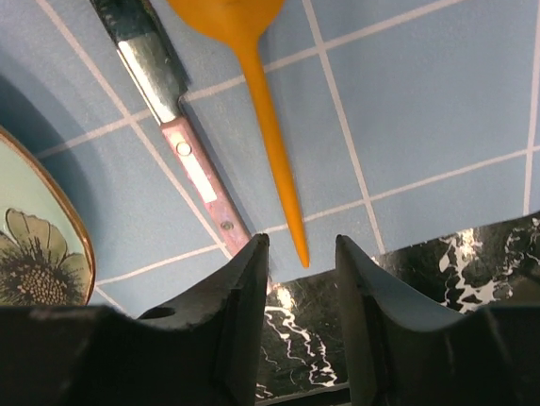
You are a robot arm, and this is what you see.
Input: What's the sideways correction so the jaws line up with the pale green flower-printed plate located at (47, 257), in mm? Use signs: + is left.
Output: 125
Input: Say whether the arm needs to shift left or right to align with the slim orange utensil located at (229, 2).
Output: left
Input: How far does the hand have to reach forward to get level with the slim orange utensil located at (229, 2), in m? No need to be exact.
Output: 0.04
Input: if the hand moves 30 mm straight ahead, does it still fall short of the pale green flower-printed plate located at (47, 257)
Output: No.
